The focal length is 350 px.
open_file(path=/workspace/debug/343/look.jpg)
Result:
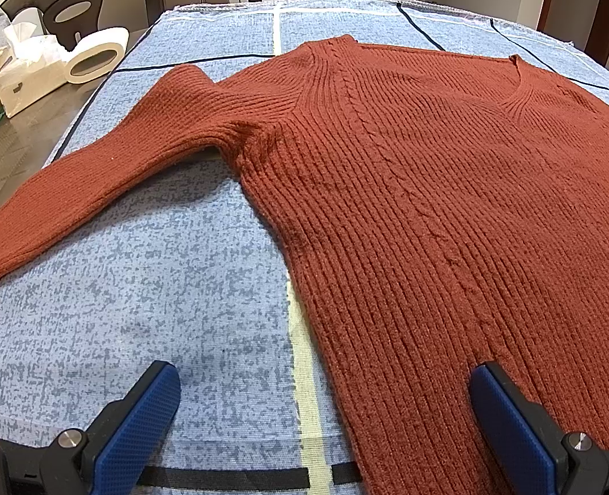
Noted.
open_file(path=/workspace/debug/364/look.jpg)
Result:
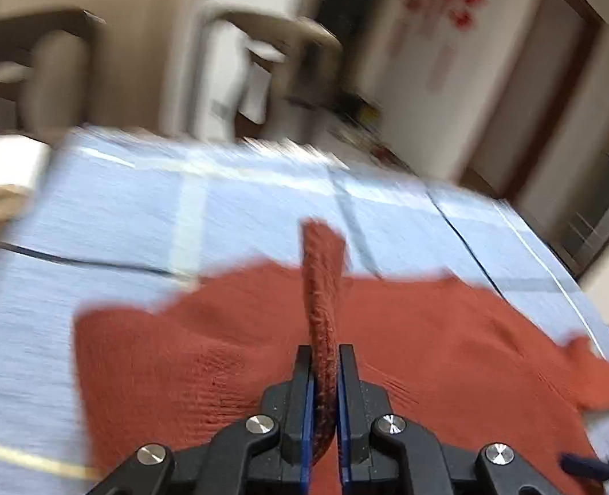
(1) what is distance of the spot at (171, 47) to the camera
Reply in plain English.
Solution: It's about 30.6 inches away.
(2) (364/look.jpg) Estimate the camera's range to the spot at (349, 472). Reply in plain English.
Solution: About 2.6 inches from the camera.
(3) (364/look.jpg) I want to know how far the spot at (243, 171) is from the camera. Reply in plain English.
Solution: Roughly 15.7 inches.
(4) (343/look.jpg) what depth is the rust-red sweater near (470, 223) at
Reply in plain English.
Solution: The camera is 5.6 inches from the rust-red sweater near (470, 223).
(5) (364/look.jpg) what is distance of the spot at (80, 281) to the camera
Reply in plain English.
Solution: It's 8.9 inches away.
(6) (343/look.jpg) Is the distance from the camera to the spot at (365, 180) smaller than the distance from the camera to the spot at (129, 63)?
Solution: Yes.
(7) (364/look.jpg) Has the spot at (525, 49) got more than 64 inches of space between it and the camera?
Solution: Yes.
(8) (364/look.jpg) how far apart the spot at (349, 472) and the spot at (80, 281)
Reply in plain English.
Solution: Approximately 9.5 inches.
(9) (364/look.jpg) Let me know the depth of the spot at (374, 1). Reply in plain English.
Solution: Estimated at 112.5 inches.
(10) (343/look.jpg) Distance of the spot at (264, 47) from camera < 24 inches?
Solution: Yes.
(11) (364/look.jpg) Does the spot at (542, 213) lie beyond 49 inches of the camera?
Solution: Yes.
